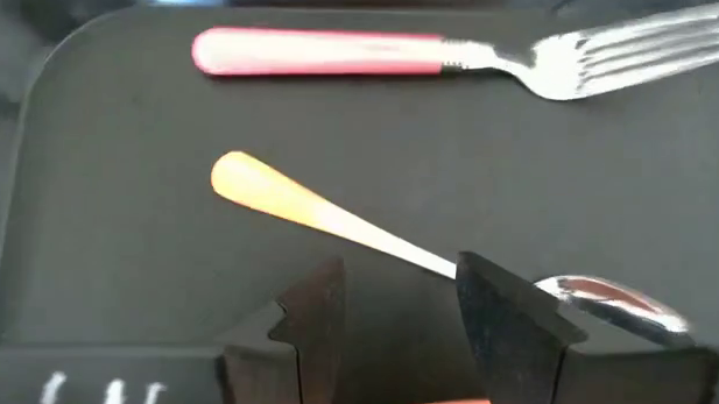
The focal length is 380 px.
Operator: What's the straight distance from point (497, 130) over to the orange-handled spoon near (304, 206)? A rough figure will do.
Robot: 3 inches
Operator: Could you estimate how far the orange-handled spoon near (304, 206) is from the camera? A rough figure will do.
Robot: 5 inches
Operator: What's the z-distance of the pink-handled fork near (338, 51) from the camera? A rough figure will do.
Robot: 6 inches
